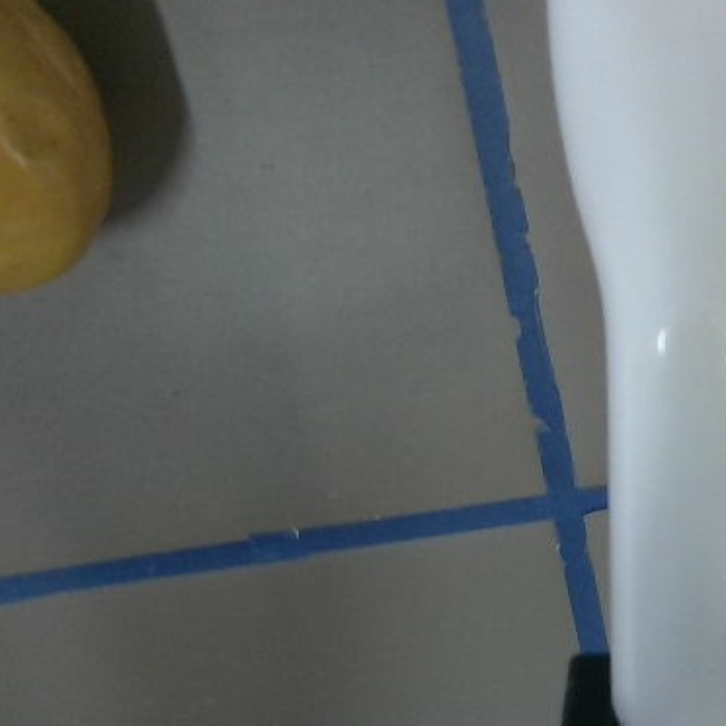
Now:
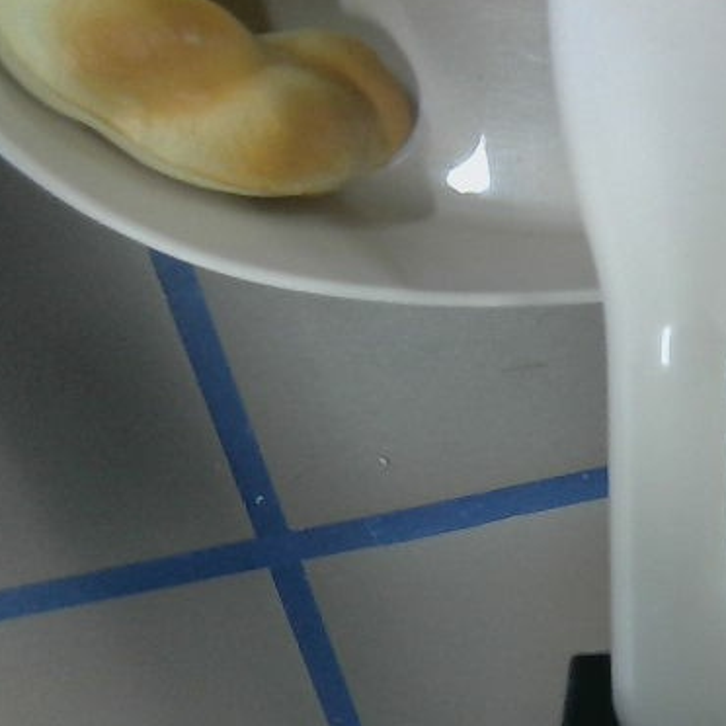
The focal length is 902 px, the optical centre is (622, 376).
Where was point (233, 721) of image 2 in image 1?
out of view
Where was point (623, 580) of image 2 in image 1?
moved
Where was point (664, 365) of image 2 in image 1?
moved
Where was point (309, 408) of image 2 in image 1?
out of view
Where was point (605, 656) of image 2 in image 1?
moved
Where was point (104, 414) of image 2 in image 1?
out of view
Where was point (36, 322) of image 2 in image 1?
out of view
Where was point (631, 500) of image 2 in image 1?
moved
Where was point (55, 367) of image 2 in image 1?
out of view
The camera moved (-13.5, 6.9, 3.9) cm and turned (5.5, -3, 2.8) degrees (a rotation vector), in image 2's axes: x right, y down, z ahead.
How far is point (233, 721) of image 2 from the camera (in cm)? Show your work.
Match in image 1: out of view, so can't triangulate
Estimated depth ≈ 28.3 cm
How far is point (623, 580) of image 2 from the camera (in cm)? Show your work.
Match in image 1: it moved, so can't triangulate
Estimated depth ≈ 13.1 cm
